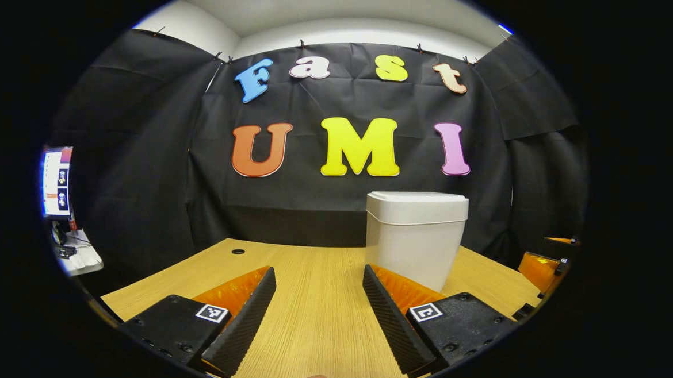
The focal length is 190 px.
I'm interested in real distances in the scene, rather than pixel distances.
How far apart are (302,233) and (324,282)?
14.16 inches

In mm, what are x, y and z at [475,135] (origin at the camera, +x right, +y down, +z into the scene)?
(714, -310, 698)

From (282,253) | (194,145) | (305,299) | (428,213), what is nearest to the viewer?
(428,213)

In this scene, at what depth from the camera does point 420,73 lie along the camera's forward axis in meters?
0.72

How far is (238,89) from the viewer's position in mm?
745

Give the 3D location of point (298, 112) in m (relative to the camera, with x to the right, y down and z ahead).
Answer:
(-0.166, -0.394, 0.758)

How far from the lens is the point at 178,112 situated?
545 mm

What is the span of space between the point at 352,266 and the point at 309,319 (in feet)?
0.80

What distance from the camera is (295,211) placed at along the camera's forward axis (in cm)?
71.7

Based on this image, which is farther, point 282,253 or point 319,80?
point 319,80

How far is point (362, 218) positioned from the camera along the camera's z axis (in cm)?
71.1

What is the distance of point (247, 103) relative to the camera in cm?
74.1

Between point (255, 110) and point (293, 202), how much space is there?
21.02 inches

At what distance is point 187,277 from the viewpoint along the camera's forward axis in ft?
0.90

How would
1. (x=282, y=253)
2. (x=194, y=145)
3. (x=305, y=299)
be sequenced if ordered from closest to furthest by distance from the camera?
1. (x=305, y=299)
2. (x=282, y=253)
3. (x=194, y=145)

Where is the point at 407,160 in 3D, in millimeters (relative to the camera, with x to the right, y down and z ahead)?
(298, -135, 720)

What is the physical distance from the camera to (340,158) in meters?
0.74

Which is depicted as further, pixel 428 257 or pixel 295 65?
pixel 295 65

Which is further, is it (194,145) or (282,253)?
(194,145)

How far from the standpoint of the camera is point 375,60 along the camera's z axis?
0.74 m

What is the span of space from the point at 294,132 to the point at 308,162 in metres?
0.17

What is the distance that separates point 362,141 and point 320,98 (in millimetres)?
311

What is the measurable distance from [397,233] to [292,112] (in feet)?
2.46
